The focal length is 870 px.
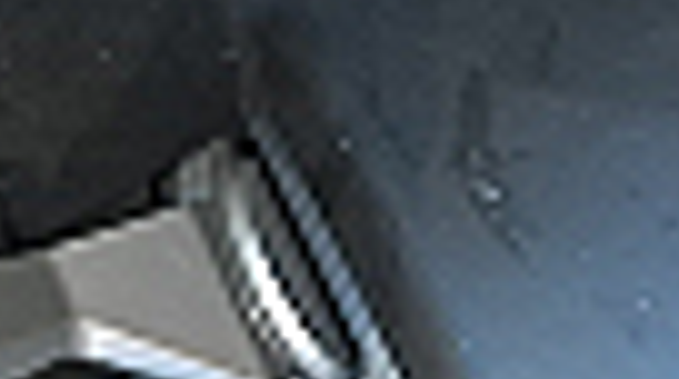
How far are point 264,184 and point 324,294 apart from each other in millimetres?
54

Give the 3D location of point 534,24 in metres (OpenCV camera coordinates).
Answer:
(0.086, -0.074, 0.395)

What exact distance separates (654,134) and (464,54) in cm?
8.7

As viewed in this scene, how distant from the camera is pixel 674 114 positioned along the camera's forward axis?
37.8cm

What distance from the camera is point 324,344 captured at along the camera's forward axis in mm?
358

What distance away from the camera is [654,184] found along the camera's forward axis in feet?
1.245

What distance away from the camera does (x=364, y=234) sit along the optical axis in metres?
0.407

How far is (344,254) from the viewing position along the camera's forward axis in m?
0.407

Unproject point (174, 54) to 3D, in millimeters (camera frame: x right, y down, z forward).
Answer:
(-93, -75, 478)

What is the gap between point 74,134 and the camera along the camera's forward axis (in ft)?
1.614

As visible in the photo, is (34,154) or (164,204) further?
(34,154)

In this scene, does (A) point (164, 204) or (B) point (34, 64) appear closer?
(A) point (164, 204)

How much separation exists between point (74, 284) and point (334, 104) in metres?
0.186

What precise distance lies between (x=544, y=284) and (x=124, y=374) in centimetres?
19.1

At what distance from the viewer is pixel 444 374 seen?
1.290 feet

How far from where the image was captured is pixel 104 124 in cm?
48.6

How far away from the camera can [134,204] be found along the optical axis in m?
0.469

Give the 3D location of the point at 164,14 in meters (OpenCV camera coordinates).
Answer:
(-0.100, -0.099, 0.484)

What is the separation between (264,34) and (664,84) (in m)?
0.184

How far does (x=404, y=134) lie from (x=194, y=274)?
13.4cm
